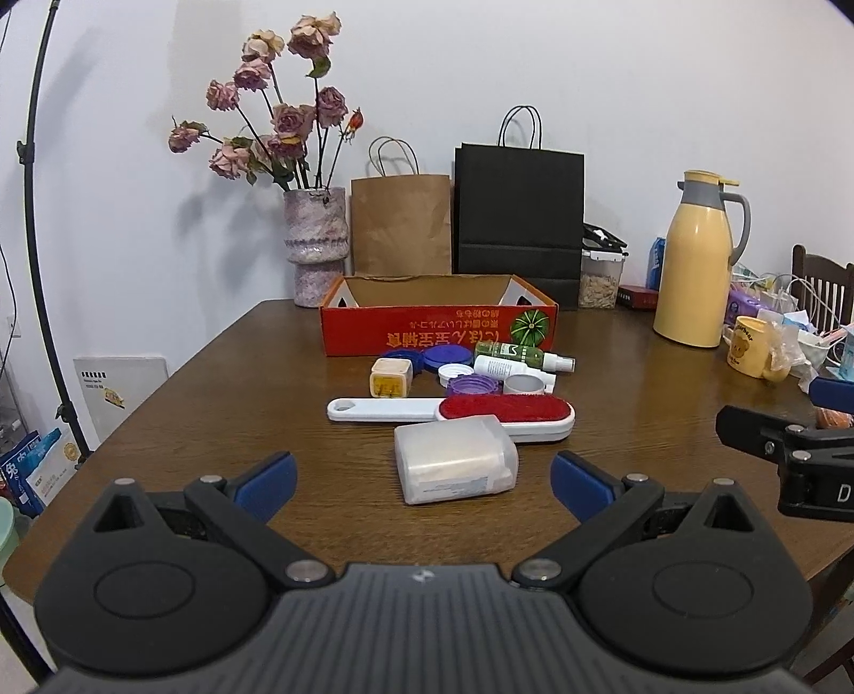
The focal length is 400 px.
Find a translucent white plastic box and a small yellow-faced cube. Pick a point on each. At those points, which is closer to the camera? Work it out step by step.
Translucent white plastic box: pixel (453, 467), depth ≈ 27.6 cm
Small yellow-faced cube: pixel (391, 378), depth ≈ 42.4 cm
Compare the depths: 27.6 < 42.4
Answer: translucent white plastic box
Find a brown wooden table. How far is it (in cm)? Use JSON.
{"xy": [224, 406], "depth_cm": 41.5}
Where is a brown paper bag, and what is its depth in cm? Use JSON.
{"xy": [400, 224], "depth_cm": 77.7}
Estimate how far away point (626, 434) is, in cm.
36.7
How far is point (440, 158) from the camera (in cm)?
78.8
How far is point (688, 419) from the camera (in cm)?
38.3
